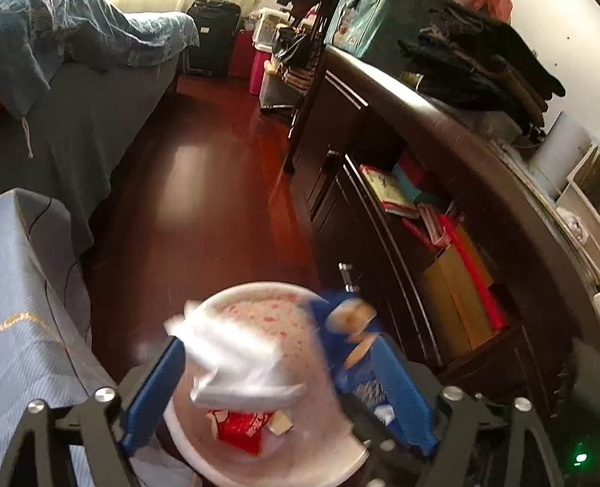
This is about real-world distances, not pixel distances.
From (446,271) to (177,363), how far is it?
0.571 metres

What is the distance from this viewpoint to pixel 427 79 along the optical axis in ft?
1.465

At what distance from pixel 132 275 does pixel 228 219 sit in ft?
1.273

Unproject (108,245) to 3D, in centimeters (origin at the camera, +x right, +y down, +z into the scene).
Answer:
(-57.9, -0.6, 68.5)

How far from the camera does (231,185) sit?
106.8 cm

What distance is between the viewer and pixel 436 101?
46.3cm

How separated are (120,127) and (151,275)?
472 millimetres

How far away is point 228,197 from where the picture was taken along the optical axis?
1.013 metres

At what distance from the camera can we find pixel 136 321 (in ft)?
1.913

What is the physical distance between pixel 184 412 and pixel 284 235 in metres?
0.806

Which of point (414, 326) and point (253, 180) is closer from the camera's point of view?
point (414, 326)

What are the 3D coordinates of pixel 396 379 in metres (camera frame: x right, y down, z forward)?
(0.037, 0.050, 0.090)

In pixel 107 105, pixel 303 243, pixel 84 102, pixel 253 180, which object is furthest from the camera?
pixel 253 180

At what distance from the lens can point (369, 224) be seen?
0.612 metres

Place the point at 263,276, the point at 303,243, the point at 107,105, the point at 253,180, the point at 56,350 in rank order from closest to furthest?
the point at 56,350 < the point at 107,105 < the point at 263,276 < the point at 303,243 < the point at 253,180

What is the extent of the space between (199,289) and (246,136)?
98.5 centimetres

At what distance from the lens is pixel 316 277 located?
0.892m

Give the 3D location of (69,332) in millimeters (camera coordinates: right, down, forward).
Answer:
(-218, 81, 181)

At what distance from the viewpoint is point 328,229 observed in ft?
2.653

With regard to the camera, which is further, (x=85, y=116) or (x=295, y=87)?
(x=295, y=87)

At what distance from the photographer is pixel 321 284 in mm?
843

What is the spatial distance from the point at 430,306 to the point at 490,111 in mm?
373

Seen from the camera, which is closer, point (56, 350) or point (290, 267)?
point (56, 350)
